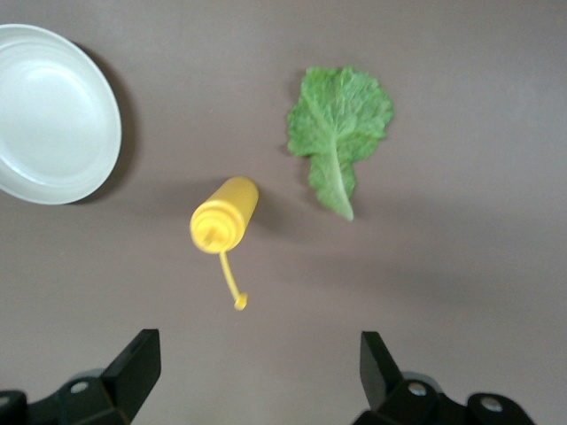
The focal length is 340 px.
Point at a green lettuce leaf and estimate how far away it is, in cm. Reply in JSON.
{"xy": [339, 117], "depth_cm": 38.8}
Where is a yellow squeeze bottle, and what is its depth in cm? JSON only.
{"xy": [219, 221], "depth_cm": 28.9}
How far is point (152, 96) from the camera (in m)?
0.404
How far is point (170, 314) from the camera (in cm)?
48.8
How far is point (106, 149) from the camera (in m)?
0.412
